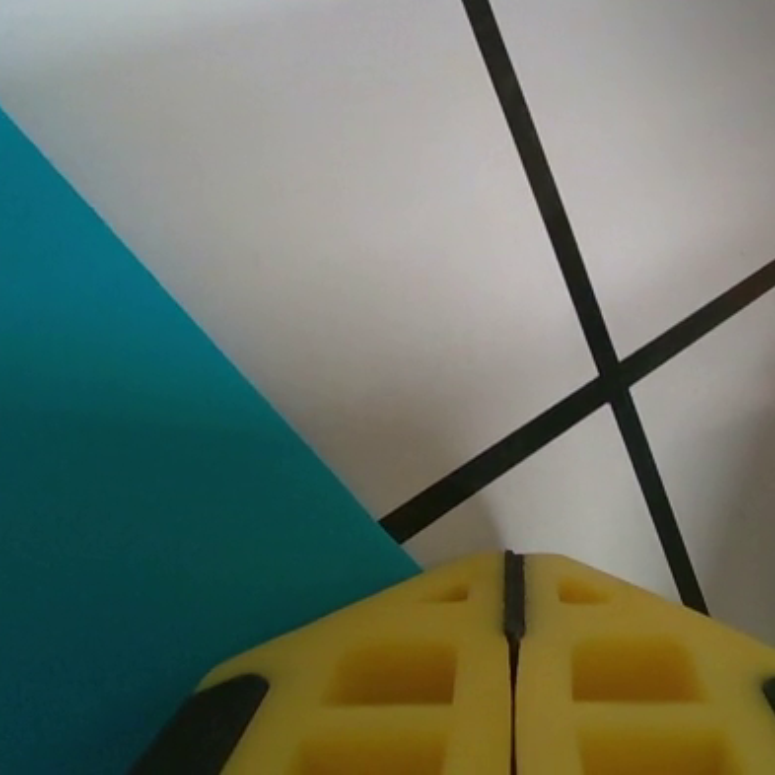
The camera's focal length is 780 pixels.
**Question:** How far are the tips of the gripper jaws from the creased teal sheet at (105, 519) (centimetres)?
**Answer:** 4.7

